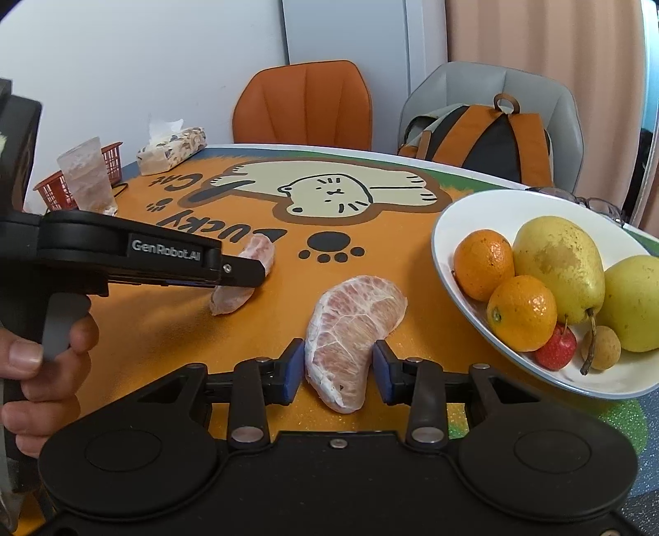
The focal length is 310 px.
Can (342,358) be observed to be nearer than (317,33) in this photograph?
Yes

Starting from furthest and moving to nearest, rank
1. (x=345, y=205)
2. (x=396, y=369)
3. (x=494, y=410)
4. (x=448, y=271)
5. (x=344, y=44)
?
1. (x=344, y=44)
2. (x=345, y=205)
3. (x=448, y=271)
4. (x=396, y=369)
5. (x=494, y=410)

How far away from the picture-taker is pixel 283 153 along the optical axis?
1.584 feet

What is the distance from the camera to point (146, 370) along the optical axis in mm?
168

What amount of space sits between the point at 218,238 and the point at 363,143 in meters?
0.75

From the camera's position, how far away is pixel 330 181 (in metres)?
0.37

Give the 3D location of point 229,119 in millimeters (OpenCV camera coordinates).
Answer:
(-373, -522, 909)

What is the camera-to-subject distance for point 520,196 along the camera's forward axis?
233 millimetres

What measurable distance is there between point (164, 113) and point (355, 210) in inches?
30.31

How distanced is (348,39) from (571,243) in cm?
105.0

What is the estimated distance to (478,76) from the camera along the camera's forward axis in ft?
2.01

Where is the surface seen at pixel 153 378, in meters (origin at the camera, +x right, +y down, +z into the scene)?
(-0.119, 0.068, 0.163)

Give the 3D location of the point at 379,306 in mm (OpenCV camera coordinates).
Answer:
(21, 18, 160)

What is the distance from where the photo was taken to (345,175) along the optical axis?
37.8 centimetres

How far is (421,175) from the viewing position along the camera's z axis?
14.54 inches

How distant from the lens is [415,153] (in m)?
0.64

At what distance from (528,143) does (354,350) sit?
0.60 metres

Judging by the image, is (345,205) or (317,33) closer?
(345,205)

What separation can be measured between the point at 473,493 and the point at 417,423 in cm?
2.4

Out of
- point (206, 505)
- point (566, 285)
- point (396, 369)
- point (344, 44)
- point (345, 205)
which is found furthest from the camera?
point (344, 44)

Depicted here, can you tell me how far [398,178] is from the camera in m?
0.36

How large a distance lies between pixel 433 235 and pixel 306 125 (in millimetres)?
935

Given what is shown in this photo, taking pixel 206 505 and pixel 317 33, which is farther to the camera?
pixel 317 33
